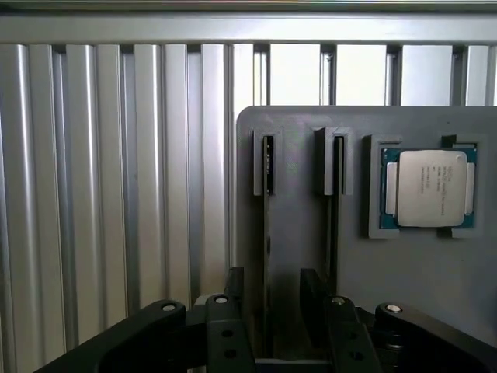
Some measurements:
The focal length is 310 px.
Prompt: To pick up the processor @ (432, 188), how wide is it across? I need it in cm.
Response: My estimate is 5 cm.

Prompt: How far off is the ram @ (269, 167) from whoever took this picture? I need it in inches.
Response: The ram @ (269, 167) sits about 6 in away.

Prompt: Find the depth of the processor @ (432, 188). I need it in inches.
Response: Approximately 7 in.

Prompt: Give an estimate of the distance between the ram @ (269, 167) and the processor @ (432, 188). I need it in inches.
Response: About 4 in, straight-line.

